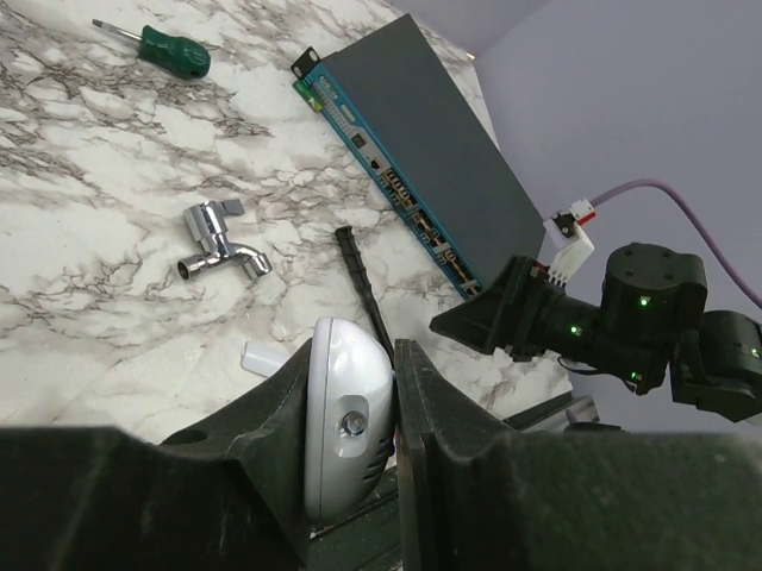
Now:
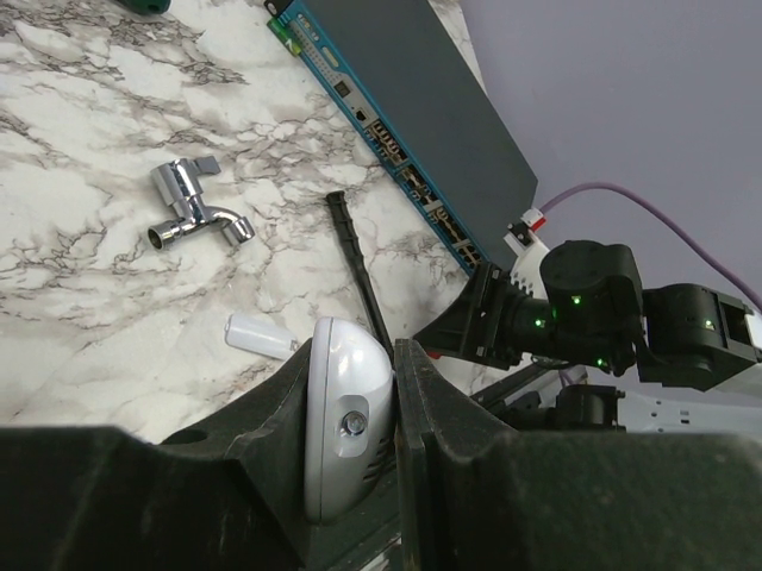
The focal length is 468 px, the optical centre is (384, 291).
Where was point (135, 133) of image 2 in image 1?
[172, 179]
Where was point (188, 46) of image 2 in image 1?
[222, 105]
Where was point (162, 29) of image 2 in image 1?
[201, 90]
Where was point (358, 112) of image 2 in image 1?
[373, 161]
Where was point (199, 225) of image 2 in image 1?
[223, 259]
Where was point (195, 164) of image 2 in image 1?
[222, 206]
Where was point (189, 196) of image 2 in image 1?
[215, 234]
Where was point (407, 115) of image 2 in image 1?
[418, 165]
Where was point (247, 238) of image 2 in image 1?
[265, 272]
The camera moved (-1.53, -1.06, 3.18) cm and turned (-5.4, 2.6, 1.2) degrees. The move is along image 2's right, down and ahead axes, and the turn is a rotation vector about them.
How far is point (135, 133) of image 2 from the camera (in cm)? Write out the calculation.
In image 1: (172, 179)
Lens distortion: small
Without the rotation = (172, 179) rotated by (5.4, -2.6, -1.2) degrees = (137, 133)
Shift in x = 137 − 135 = 2 px, too small to triangulate
Depth ≈ 36.1 cm
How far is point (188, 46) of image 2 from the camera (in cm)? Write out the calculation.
In image 1: (222, 105)
Lens distortion: small
Without the rotation = (222, 105) rotated by (5.4, -2.6, -1.2) degrees = (185, 52)
Shift in y = 52 − 46 = 6 px, too small to triangulate
Depth ≈ 41.7 cm
